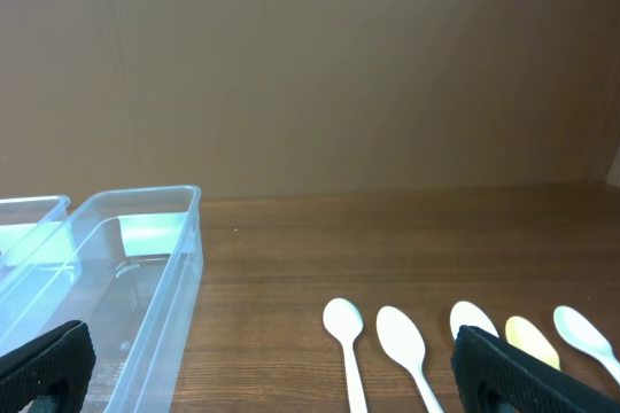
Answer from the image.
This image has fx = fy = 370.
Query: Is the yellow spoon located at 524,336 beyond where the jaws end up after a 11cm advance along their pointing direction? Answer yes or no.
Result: Yes.
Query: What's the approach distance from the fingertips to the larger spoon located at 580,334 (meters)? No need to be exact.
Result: 0.17m.
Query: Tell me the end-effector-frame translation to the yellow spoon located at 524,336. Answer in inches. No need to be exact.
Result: Right: 8in; down: 6in; forward: 7in.
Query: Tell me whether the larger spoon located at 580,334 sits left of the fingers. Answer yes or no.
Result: No.
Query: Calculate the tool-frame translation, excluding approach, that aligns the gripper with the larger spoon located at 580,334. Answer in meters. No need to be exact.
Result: Right: 0.26m; down: 0.16m.
